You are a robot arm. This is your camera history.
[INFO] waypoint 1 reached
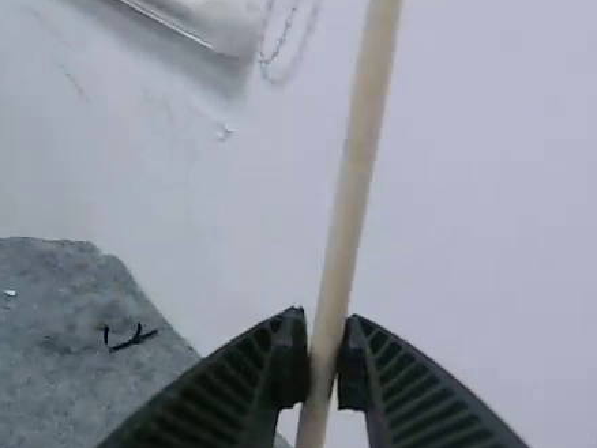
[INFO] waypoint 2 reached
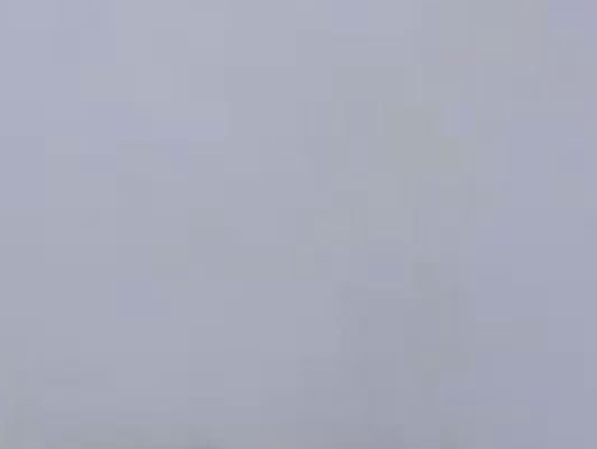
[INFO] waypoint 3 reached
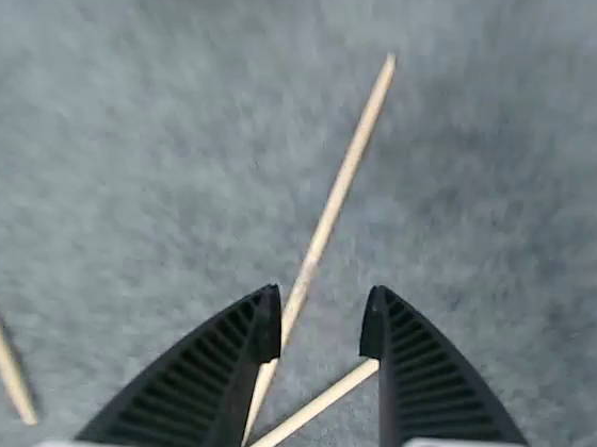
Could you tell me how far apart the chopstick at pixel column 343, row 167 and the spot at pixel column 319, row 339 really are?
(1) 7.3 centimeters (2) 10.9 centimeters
(1)
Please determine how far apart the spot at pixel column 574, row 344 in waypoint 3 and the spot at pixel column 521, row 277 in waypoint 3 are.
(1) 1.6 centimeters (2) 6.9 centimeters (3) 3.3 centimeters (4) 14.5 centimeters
(3)
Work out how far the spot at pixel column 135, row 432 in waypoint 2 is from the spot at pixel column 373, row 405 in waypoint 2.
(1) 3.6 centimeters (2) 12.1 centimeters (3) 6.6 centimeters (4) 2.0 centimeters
(2)
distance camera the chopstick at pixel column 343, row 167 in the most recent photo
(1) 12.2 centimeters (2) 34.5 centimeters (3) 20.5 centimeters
(3)
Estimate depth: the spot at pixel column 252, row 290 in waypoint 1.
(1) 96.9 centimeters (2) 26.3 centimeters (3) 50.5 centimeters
(3)
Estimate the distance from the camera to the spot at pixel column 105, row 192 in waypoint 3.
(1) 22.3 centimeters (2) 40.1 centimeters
(1)
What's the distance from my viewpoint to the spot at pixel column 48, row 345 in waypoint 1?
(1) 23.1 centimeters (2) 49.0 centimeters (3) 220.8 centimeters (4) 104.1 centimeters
(2)
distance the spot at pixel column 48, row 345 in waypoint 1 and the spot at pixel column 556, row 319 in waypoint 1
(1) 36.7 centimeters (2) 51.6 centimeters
(1)
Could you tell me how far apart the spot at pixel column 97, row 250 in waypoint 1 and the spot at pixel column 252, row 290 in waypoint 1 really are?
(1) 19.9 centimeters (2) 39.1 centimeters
(1)
